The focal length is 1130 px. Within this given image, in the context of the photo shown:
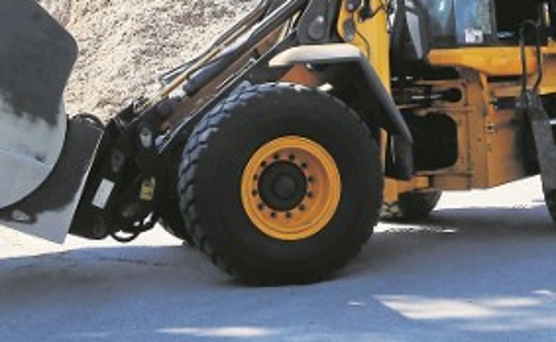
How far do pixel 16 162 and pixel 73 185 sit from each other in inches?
15.1

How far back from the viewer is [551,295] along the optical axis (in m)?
6.39

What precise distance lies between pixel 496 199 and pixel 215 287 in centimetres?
559

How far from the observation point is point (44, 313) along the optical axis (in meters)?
6.05

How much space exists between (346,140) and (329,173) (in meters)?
0.22

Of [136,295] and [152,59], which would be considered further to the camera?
[152,59]

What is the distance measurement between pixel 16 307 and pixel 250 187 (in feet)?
4.87

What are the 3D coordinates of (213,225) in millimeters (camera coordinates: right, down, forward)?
(-367, 305, 6408)

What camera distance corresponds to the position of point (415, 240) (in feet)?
28.2

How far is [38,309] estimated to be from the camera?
6.15 m

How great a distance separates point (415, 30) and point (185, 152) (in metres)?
2.33

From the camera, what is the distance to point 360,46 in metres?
7.35

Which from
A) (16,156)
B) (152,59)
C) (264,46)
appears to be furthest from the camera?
(152,59)

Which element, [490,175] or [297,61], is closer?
[297,61]

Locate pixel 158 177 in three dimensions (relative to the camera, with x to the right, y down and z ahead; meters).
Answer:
(-0.73, 0.04, 6.86)

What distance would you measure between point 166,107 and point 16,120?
1.22m

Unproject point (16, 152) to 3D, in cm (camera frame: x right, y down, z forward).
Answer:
(-142, -10, 607)

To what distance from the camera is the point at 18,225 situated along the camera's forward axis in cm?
616

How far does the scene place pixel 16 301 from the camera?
6376mm

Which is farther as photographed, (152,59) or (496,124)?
(152,59)

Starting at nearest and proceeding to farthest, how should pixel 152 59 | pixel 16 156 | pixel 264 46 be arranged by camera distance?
1. pixel 16 156
2. pixel 264 46
3. pixel 152 59

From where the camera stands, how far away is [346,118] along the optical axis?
267 inches

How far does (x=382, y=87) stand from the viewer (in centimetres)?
710
